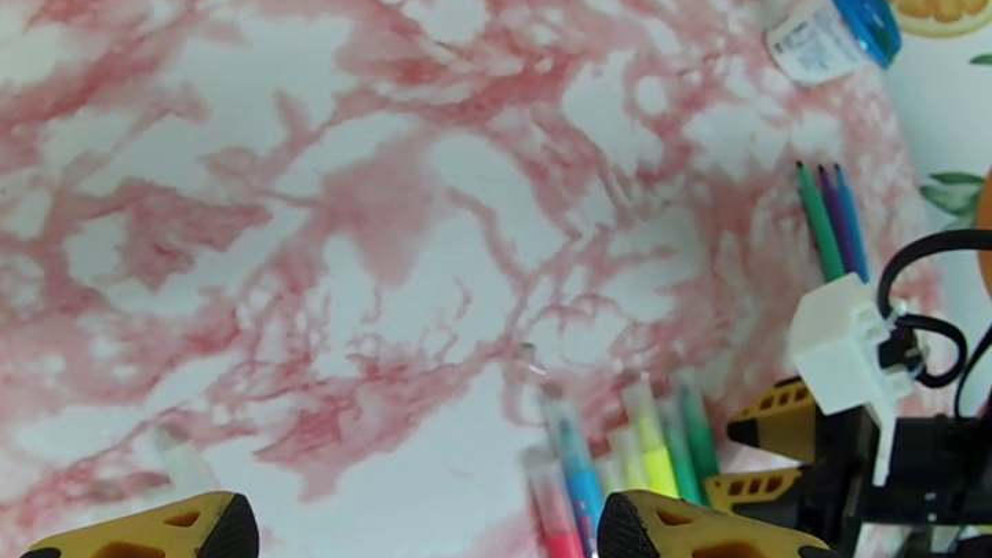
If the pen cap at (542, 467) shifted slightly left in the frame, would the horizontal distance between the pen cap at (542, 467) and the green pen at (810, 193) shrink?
no

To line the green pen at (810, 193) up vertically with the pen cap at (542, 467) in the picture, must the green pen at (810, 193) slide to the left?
yes

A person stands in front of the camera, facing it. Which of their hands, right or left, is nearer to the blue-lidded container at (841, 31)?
left

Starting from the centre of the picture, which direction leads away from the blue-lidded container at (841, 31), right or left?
left

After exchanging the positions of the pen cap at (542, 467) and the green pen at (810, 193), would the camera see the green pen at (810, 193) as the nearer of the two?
yes

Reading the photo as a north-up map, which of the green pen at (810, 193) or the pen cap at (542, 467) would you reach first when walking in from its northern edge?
the green pen

